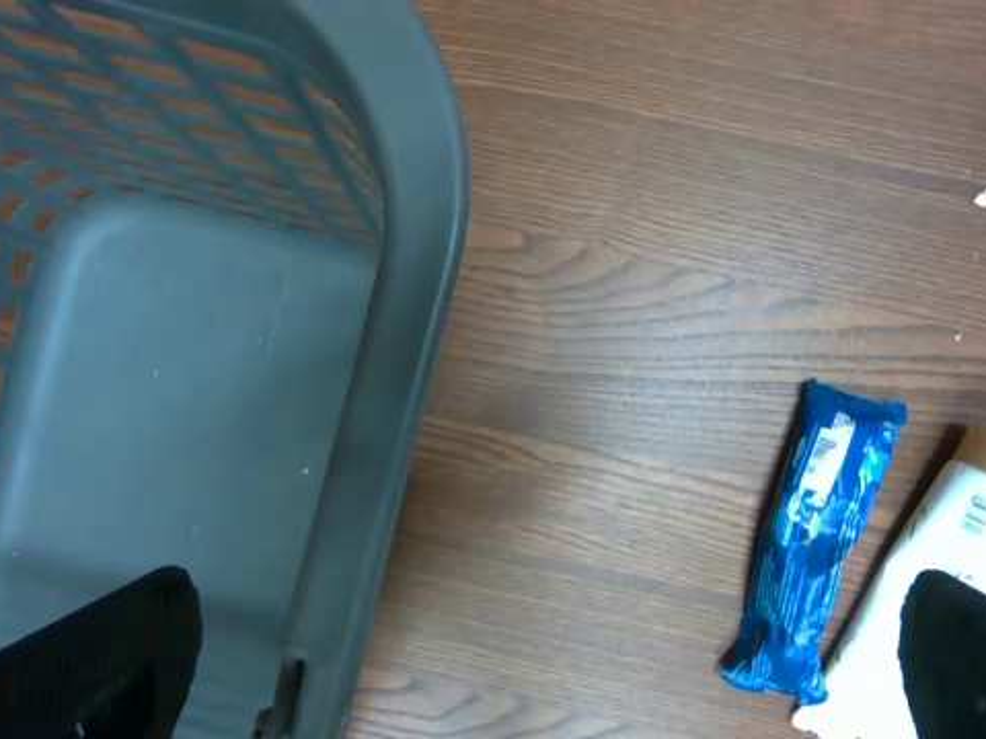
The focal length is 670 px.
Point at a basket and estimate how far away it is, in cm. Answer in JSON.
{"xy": [175, 173], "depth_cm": 34.6}
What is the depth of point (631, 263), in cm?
41.5
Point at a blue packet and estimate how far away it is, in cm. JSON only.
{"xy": [851, 428], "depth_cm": 38.6}
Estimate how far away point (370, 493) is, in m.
0.130
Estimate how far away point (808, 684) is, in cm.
38.6
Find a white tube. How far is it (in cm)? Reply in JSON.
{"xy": [970, 524], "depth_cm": 37.3}
